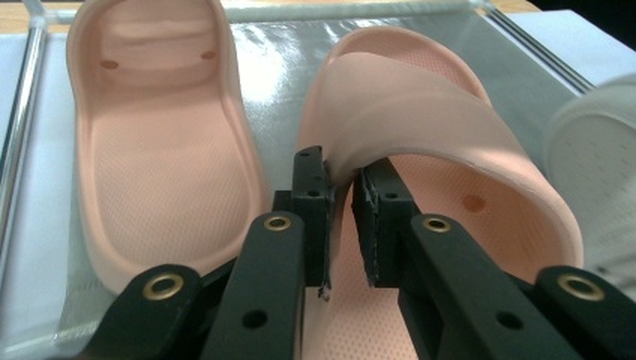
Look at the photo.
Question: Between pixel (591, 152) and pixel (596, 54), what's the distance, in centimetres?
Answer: roughly 31 centimetres

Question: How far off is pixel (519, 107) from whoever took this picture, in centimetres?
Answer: roughly 29 centimetres

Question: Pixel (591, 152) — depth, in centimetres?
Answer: roughly 17 centimetres

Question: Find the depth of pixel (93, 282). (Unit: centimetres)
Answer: roughly 15 centimetres

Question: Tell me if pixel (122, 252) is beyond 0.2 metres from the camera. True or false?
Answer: false

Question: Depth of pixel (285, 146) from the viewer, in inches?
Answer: roughly 9 inches

